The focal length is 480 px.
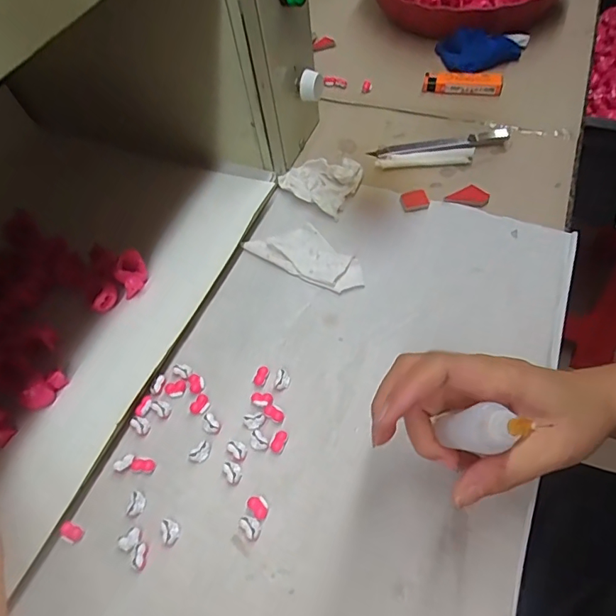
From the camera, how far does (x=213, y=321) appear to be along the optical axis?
1.229 ft

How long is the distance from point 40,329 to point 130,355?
0.219 ft

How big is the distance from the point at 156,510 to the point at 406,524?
0.154 m

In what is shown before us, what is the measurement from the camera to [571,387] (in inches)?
9.41

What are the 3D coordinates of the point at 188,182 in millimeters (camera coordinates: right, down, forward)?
(-118, -124, 475)

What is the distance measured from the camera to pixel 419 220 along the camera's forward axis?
0.413 metres

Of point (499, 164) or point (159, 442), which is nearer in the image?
point (159, 442)

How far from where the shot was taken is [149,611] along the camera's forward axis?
26.9cm

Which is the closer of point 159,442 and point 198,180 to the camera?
point 159,442

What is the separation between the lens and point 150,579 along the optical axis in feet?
0.911

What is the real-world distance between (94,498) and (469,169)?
0.402 metres

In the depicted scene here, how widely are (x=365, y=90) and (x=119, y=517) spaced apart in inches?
18.17

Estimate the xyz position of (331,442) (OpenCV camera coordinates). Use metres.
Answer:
(0.016, 0.088, 0.311)

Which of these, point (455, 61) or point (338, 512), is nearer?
point (338, 512)

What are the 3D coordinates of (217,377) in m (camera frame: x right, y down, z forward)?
(-0.065, 0.050, 0.346)

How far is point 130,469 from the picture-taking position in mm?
314

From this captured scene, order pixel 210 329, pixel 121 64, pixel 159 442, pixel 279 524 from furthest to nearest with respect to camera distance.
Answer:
pixel 121 64
pixel 210 329
pixel 159 442
pixel 279 524

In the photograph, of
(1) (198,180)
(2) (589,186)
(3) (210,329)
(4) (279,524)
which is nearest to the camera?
(4) (279,524)

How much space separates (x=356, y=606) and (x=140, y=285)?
26.2 cm

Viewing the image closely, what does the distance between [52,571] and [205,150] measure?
0.346 m

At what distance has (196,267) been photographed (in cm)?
39.7

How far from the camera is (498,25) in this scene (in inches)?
20.84

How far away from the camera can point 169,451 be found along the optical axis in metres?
0.321
